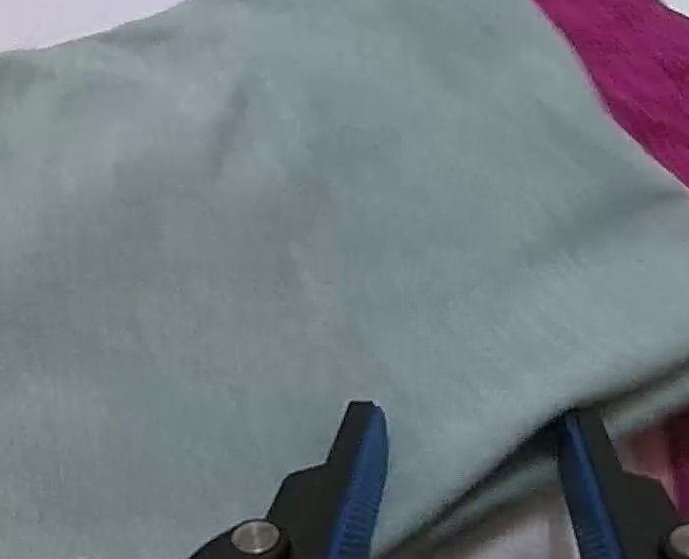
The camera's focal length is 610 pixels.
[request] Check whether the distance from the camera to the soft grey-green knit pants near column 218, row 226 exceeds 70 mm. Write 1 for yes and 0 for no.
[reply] 1
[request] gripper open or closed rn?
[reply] Open.
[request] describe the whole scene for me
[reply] A large piece of grey-green fabric fills most of the view, with a fold along its lower right edge. Magenta cloth shows at the top right, and a pale surface is visible at the top left. Two black gripper fingers with blue pads reach in from the bottom, the right one by the fold.
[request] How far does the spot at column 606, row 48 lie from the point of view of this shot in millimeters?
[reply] 237 mm
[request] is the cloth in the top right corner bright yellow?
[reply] No, it's magenta.
